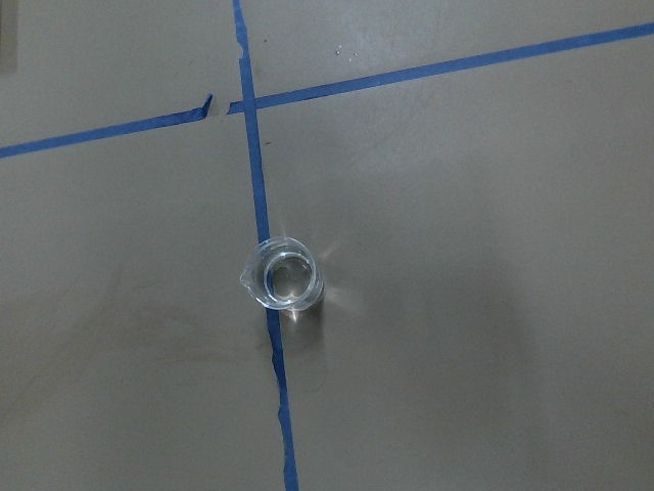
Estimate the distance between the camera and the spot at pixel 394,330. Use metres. around 0.363 meters
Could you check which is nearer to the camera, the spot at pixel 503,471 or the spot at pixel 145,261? the spot at pixel 503,471
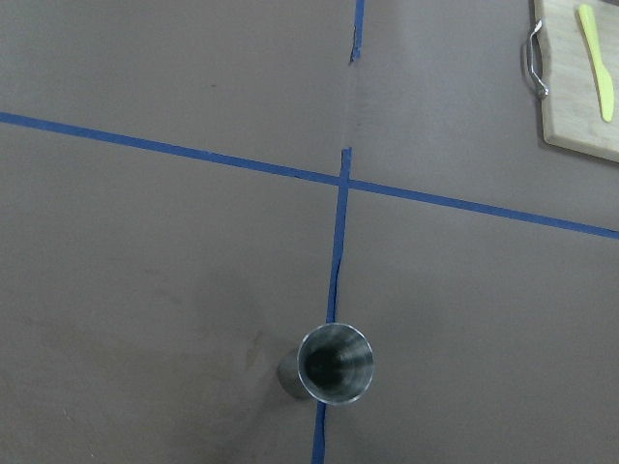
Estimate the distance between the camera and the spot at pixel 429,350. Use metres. around 0.406 meters
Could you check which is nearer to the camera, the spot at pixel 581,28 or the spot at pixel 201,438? the spot at pixel 201,438
